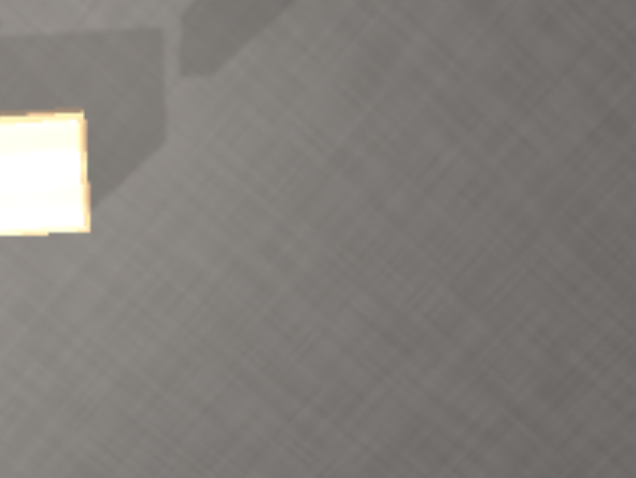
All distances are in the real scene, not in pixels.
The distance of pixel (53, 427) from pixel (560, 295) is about 12.2 cm.
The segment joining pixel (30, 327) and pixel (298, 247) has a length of 6.4 cm.
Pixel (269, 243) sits 22.7 cm from the camera.
